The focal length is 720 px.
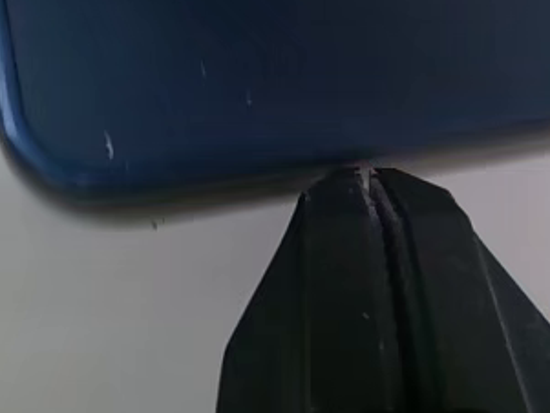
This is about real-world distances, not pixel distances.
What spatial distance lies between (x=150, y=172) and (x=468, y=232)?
3.9cm

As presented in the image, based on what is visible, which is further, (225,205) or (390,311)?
(225,205)

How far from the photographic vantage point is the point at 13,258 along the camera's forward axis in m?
0.10

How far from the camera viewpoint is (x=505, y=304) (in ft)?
0.23

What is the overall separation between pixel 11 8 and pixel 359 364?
6.2 centimetres

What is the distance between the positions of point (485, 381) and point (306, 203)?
2.9cm

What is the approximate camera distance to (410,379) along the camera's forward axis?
0.201 ft

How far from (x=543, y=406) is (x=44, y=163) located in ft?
0.20

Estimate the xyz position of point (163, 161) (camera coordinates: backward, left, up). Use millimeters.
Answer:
(-90, 14, 6)

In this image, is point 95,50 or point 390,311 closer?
point 390,311

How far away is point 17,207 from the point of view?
94 mm

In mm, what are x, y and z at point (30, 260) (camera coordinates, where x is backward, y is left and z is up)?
(-95, 31, -7)

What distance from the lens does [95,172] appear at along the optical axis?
0.09 m

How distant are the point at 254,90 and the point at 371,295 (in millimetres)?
39

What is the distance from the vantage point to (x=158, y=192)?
9.2 cm

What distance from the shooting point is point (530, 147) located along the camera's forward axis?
0.12m

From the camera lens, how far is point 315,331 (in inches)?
2.46

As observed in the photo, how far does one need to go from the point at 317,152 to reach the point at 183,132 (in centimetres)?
1.8

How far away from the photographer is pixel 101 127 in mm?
89

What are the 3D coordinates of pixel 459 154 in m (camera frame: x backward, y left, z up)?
(-0.112, -0.029, 0.008)
